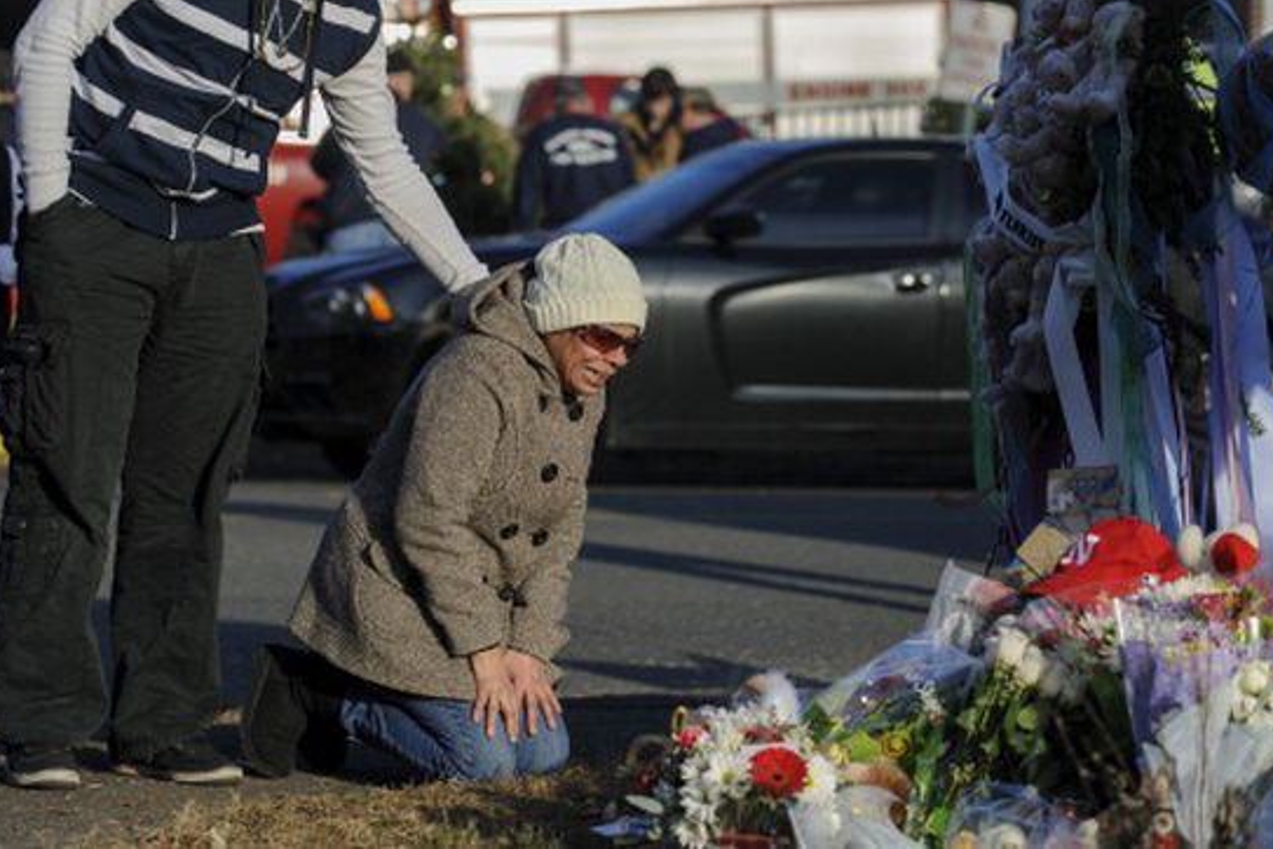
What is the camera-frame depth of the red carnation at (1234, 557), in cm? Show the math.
Edge pixels: (1208, 554), (1260, 554)
Real span across the view ~ 9.1 cm
Apparent span = 1260 - 1208 = 52 px
Focal length ~ 3380 px
Distance from the camera = focal length * real span / apparent span = 3380 * 9.1 / 52 = 591.5 cm
